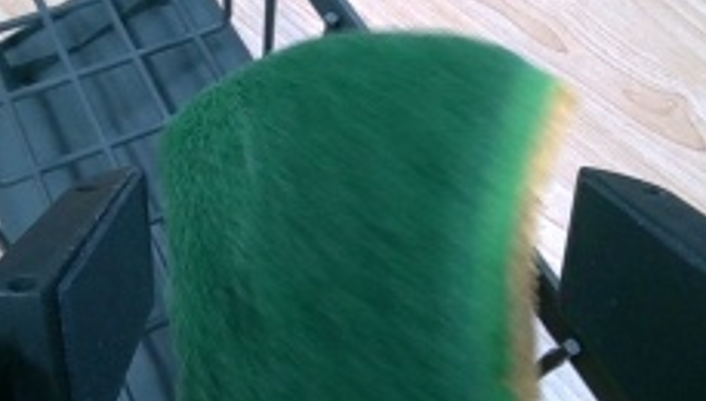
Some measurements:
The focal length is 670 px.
Estimate the camera's range to the solid floor at (x=53, y=53). Measure in cm. No need to be exact.
22

Which of the spot at pixel (x=414, y=291) and the spot at pixel (x=383, y=4) is at the greater distance from the camera?
spot at pixel (x=383, y=4)

Not the pixel distance, the real one: how far is the solid floor at (x=53, y=53) from the spot at pixel (x=639, y=232)? Measure in cm. No need to be exact.
20

